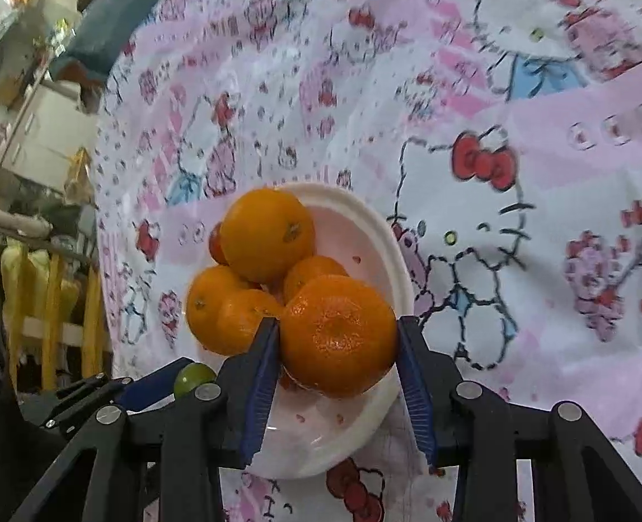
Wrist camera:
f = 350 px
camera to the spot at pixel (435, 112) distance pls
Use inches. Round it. Around 8in.
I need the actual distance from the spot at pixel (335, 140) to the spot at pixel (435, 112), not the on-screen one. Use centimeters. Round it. Around 8cm.
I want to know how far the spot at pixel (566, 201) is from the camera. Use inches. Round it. Around 5in.
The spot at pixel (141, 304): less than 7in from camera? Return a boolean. False
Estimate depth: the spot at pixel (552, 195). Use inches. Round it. Around 5in.
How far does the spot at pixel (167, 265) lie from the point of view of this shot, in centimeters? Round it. Around 32cm.
